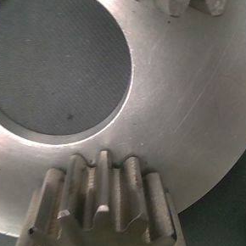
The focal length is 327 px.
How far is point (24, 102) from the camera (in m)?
0.112
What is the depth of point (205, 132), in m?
0.108
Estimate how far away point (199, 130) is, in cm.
10.8
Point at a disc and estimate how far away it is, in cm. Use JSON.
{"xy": [199, 104], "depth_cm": 10.4}
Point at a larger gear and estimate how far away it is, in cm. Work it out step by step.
Position in the image: (102, 244)
Edge pixels: (18, 236), (183, 236)
Span in the image = 183 - 18 = 165 px
Real span: about 4.6 cm
Distance = focal length * real span / span in the image = 327 * 4.6 / 165 = 9.1 cm
